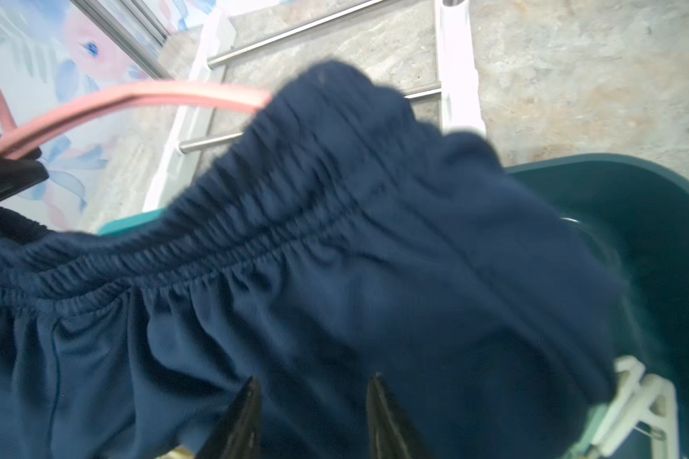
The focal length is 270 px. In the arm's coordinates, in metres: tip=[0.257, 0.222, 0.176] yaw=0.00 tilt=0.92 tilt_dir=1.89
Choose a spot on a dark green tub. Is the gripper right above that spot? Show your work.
Dark green tub: pixel (637, 215)
Spot straight below the gripper: (393, 371)
Gap right in the image ≈ 0.179 m
Gap up in the image ≈ 0.098 m
Image right, in the arm's axes = (cos(yaw), sin(yaw)) = (cos(0.00), sin(0.00)) = (1.000, 0.000)
Image up, in the arm's axes = (-sin(yaw), cos(yaw)) = (0.000, 1.000)
Move = gap right × image right + gap up × image up = 0.179 × (1.000, 0.000) + 0.098 × (0.000, 1.000) = (0.179, 0.098) m
Target = tip + move = (0.257, 0.222) + (0.179, 0.098) = (0.436, 0.320) m
Length of the move = √(0.179² + 0.098²) = 0.204 m
Lined up (within 0.02 m)? 0.204 ≥ 0.02, so no
